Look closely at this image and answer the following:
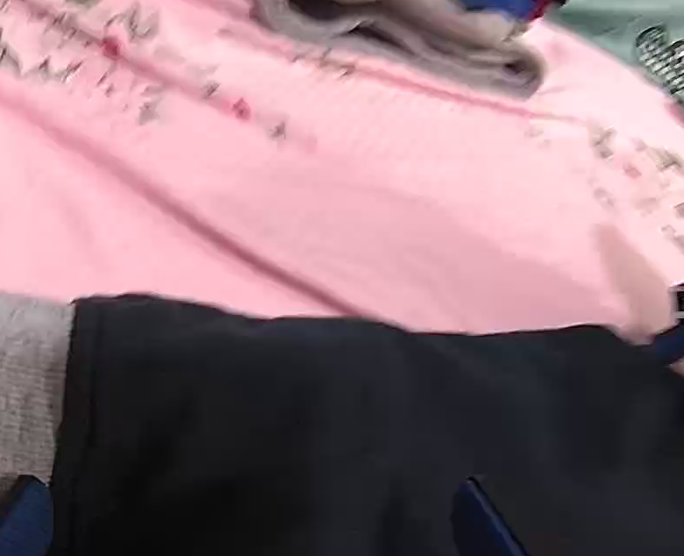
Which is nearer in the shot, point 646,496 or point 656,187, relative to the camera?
point 646,496

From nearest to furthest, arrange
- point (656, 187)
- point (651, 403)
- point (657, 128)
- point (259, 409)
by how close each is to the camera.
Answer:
point (259, 409)
point (651, 403)
point (656, 187)
point (657, 128)

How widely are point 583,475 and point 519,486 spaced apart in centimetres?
3.6

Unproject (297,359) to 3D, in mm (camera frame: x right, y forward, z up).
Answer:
(-12, 145, -22)

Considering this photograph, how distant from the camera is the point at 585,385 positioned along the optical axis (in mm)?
207

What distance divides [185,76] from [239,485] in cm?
24.2

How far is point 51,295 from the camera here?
0.579ft

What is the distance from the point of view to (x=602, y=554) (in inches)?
6.50

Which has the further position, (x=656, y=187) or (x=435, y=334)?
(x=656, y=187)

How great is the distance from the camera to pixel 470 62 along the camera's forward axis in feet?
1.300

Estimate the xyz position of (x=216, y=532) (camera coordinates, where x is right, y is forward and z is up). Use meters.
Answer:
(-0.029, 0.116, -0.061)

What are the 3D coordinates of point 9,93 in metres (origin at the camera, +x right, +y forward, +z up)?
(-0.169, 0.234, 0.103)

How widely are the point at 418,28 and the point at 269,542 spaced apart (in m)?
0.354

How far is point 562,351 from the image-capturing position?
0.707ft

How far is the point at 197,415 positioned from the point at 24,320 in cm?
4.9

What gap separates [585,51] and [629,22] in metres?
0.155

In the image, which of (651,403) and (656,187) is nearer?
(651,403)

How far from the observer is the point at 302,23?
333 mm

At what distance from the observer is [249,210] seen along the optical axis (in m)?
0.239

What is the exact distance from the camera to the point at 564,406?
19.4cm

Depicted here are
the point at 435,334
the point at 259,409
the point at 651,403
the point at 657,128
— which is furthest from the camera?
the point at 657,128

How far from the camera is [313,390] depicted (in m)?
0.142

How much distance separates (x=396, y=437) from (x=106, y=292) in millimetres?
116
